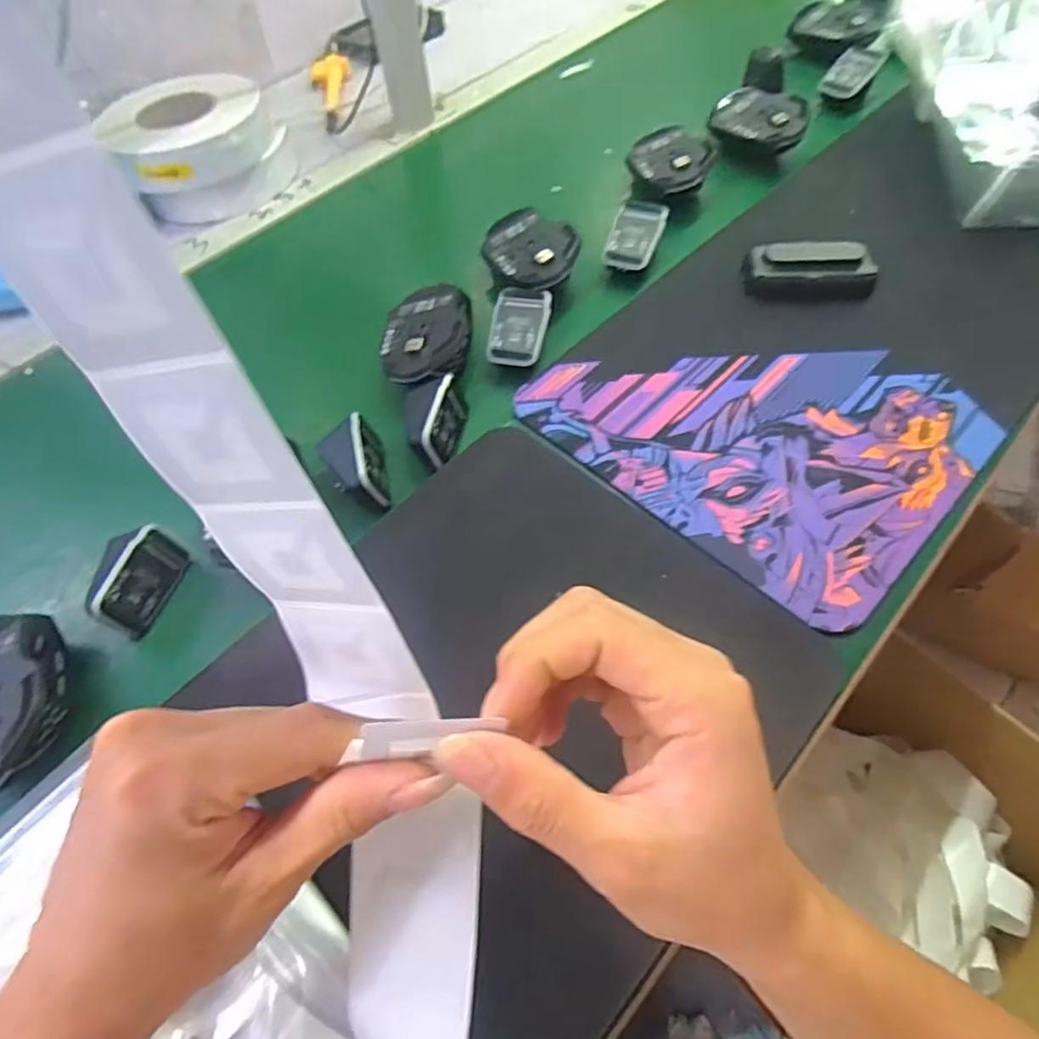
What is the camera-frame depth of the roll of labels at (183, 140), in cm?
71.8
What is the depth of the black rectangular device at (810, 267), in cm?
57.2
